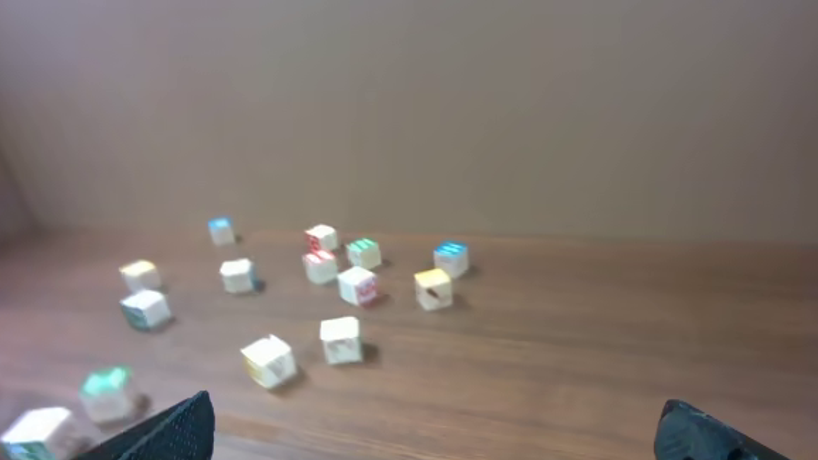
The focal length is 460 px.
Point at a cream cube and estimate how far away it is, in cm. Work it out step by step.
Location: (268, 358)
Opposite edges: (259, 339), (280, 382)
Size in pixels = sqrt((280 - 259)**2 + (382 - 339)**2) = 48 px
Real size ~ 4.2 cm
Depth = focal length * real size / size in pixels = 460 * 4.2 / 48 = 40.2 cm
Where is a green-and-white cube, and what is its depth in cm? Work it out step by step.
Location: (111, 397)
Opposite edges: (102, 371), (118, 421)
Size in pixels = sqrt((118 - 102)**2 + (421 - 371)**2) = 52 px
Real size ~ 4.3 cm
Depth = focal length * real size / size in pixels = 460 * 4.3 / 52 = 38.0 cm
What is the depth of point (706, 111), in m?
0.51
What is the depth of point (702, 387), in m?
0.35
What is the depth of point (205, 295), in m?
0.56
